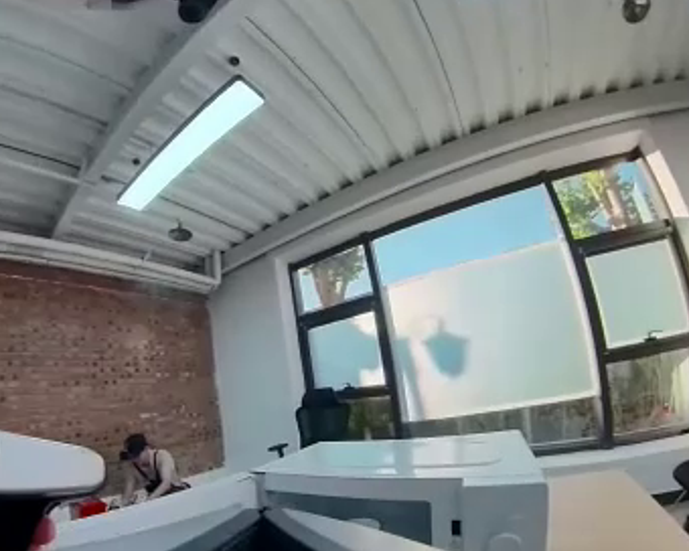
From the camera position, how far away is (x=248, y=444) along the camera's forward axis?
2.970 m

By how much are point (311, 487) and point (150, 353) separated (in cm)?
314.7

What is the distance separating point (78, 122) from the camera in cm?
153.1

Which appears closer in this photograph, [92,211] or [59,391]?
[59,391]

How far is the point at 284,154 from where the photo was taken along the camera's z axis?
254.2 centimetres

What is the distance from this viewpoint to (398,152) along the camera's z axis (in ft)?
9.276

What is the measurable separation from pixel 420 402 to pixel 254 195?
2.492 metres

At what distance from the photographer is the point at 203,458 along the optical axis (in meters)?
2.808

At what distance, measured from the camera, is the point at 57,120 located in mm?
1434

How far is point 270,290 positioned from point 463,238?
2.020 metres

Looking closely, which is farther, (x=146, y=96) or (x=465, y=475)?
(x=146, y=96)

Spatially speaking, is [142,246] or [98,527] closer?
[98,527]

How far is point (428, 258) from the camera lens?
3.079 meters

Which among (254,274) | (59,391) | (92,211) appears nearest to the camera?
(59,391)

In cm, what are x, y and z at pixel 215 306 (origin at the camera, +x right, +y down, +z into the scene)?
(-163.3, 35.0, 370.7)

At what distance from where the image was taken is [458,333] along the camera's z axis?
9.005ft

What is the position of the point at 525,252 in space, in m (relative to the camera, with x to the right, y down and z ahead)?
(1.577, -0.263, 2.690)

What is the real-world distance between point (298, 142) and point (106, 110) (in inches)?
54.35

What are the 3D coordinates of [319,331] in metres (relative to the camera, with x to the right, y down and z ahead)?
(-0.273, 0.616, 3.423)

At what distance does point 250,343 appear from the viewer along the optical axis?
331.8cm

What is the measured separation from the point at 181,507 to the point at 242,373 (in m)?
3.207

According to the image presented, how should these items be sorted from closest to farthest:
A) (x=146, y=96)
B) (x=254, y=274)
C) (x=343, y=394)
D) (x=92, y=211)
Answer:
(x=146, y=96)
(x=92, y=211)
(x=343, y=394)
(x=254, y=274)

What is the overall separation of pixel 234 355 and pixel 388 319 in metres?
1.834
